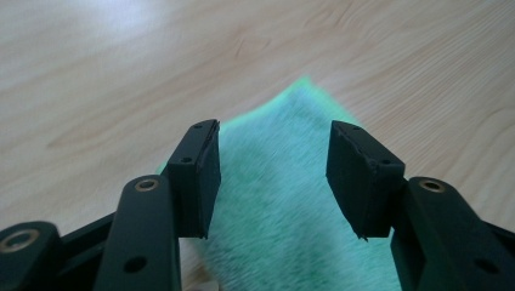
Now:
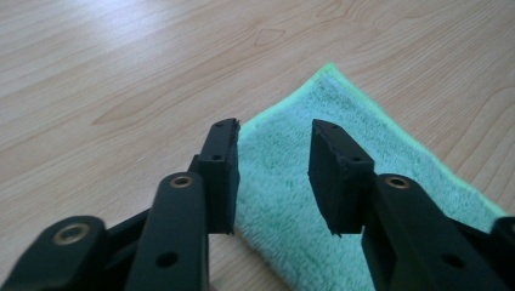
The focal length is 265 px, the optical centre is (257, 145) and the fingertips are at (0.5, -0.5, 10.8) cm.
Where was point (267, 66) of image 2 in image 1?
[248, 80]
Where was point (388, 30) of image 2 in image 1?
[381, 43]
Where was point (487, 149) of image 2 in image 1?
[481, 177]
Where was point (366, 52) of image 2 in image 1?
[356, 67]
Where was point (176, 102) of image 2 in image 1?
[144, 122]
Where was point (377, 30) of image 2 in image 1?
[369, 43]
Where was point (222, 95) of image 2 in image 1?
[196, 114]
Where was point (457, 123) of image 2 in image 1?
[450, 147]
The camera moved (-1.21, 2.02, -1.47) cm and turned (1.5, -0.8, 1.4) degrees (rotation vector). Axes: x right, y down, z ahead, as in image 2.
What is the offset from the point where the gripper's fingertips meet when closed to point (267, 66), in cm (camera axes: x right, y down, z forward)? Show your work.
Match in image 1: (248, 80)
Lens distortion: small
Without the rotation = (248, 80) rotated by (-1.5, 0.8, -1.4) degrees = (250, 88)
Disparity in y = 88 - 66 = 22 px
Pixels from centre = 88 - 145 = -57 px
Depth = (focal length * move down - pixels from centre * move ahead) / disparity = (265 * 2.02 - (-57) * (-1.47)) / 22 = (535.3 - 83.79) / 22 = 451.51 / 22 = 20.5 cm
Right of the camera = (x - centre x) * depth / focal length = (267 - 257) * 20.5 / 265 = 0.8 cm
Down from the camera = (y - centre y) * depth / focal length = (66 - 145) * 20.5 / 265 = -6.1 cm
Offset = (right, down, depth) - fingertips = (0.8, -6.1, 20.5) - (0.5, -0.5, 10.8) = (0.3, -5.6, 9.7) cm
If I closed now, would that point be between the fingertips? no
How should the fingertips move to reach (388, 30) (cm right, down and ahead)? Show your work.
Match in image 1: (381, 43)
Lens distortion: small
Without the rotation = (381, 43) rotated by (-1.5, 0.8, -1.4) degrees = (382, 47)
Disparity in y = 47 - 30 = 17 px
Pixels from centre = 47 - 145 = -98 px
Depth = (focal length * move down - pixels from centre * move ahead) / disparity = (265 * 2.02 - (-98) * (-1.47)) / 17 = (535.3 - 144.06) / 17 = 391.24 / 17 = 23.0 cm
Right of the camera ~ 11.5 cm
Down from the camera ~ -10.1 cm
Offset = (right, down, depth) - fingertips = (11.5, -10.1, 23.0) - (0.5, -0.5, 10.8) = (11.0, -9.6, 12.2) cm
If I closed now, would that point be between the fingertips? no
